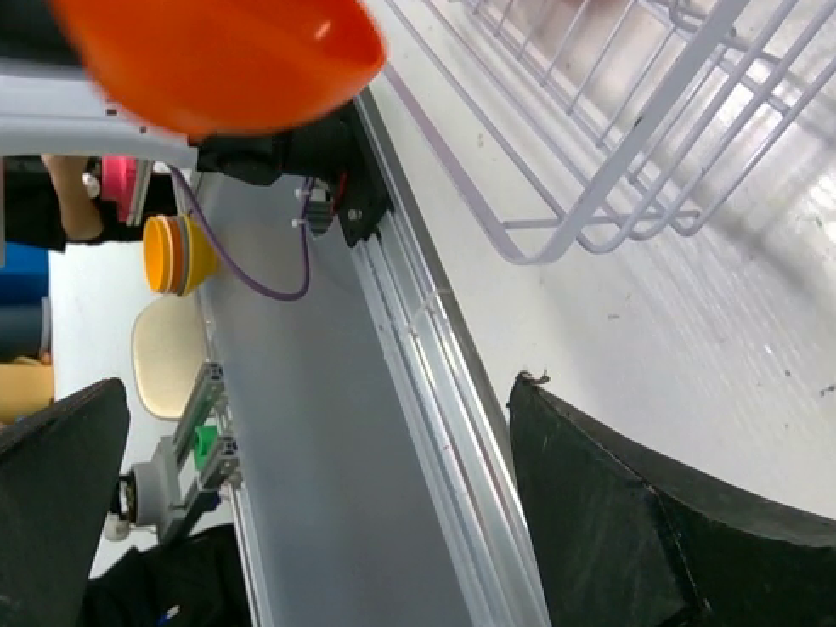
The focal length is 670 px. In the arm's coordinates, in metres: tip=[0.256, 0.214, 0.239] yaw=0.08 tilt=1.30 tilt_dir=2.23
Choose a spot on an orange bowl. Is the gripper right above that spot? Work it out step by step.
Orange bowl: at (211, 22)
Where the gripper would land: right of the image
Offset right in the image ≈ -0.010 m
Offset up in the image ≈ 0.086 m
Image right, in the arm's axes = (cos(yaw), sin(yaw)) = (cos(0.08), sin(0.08)) = (0.997, 0.080)
Image up, in the arm's axes = (-sin(yaw), cos(yaw)) = (-0.080, 0.997)
Move = offset right × image right + offset up × image up = -0.010 × (0.997, 0.080) + 0.086 × (-0.080, 0.997) = (-0.017, 0.085) m
Target = tip + move = (0.256, 0.214) + (-0.017, 0.085) = (0.239, 0.299) m
Length of the move = √((-0.017)² + 0.085²) = 0.087 m
Lined up (within 0.02 m)? 0.087 ≥ 0.02, so no
